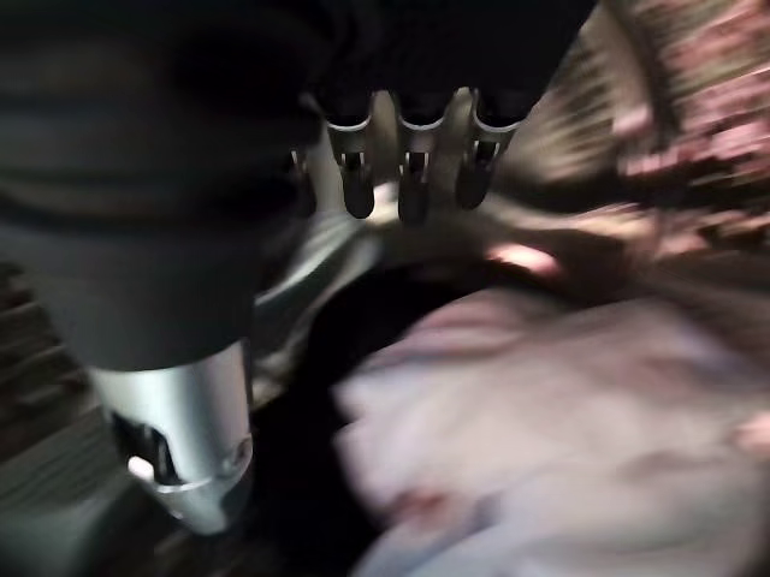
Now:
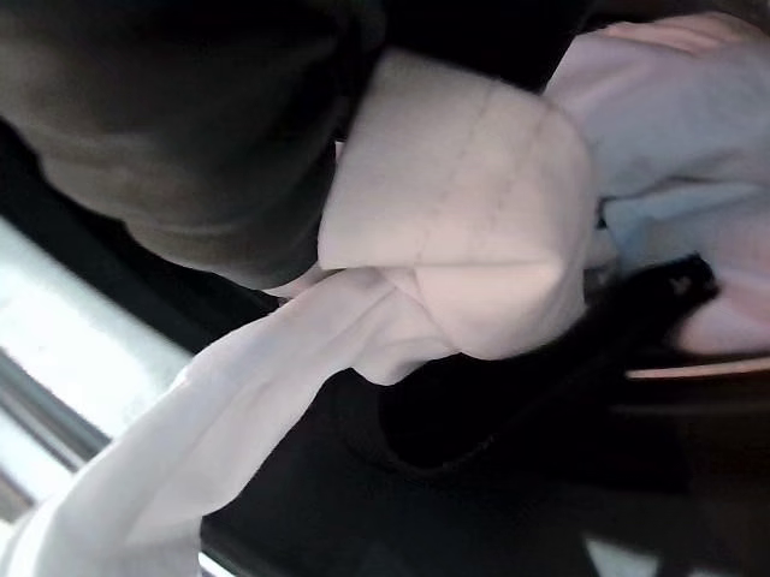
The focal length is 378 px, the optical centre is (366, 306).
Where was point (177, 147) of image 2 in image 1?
on the gripper
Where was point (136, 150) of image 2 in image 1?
on the gripper
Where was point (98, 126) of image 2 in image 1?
on the gripper
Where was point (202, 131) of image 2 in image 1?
on the gripper
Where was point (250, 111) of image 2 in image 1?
on the gripper
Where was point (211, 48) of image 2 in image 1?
on the gripper
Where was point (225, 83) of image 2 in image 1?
on the gripper
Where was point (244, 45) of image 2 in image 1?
on the gripper
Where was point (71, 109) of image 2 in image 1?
on the gripper
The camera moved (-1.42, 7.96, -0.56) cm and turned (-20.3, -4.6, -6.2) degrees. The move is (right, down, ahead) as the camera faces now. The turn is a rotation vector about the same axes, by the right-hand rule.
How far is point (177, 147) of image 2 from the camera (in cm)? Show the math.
In image 1: it moves with the camera, so can't triangulate
Estimated depth ≈ 5.4 cm
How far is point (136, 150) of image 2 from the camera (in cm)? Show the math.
In image 1: it moves with the camera, so can't triangulate
Estimated depth ≈ 5.4 cm
